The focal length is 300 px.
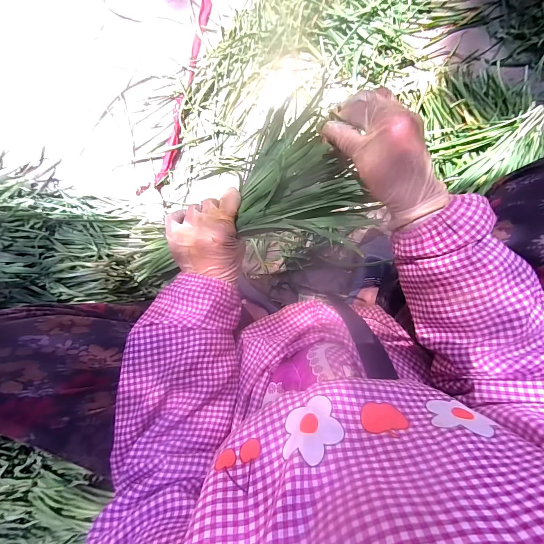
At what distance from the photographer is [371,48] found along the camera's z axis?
2.082ft

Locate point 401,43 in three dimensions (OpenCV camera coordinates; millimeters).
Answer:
(283, -501, 637)

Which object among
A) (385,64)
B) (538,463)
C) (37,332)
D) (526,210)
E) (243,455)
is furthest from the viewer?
(385,64)

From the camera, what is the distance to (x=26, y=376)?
30.6 cm

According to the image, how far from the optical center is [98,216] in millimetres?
642

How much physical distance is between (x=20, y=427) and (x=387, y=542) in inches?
13.52

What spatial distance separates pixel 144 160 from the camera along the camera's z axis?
0.697 metres

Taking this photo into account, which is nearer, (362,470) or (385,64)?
(362,470)

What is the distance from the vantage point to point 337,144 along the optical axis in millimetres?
272

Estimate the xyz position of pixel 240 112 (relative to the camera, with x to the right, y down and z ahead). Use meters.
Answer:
(-0.070, -0.360, 0.672)

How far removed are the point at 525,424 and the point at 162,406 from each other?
1.030 ft

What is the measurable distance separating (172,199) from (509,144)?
68.3 cm

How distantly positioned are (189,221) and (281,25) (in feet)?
1.934

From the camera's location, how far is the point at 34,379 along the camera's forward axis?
12.08 inches

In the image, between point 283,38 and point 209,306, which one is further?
point 283,38

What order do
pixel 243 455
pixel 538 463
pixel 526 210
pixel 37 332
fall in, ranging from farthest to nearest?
pixel 37 332 > pixel 526 210 > pixel 243 455 > pixel 538 463

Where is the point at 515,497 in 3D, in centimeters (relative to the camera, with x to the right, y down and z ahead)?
(11.1, 10.2, 13.6)

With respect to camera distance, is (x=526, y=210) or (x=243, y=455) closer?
(x=243, y=455)

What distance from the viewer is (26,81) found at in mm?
704

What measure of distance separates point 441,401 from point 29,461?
67.8 centimetres

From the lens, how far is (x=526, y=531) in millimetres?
118

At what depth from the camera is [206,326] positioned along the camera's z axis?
0.333 m

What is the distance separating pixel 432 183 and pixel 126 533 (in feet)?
1.234
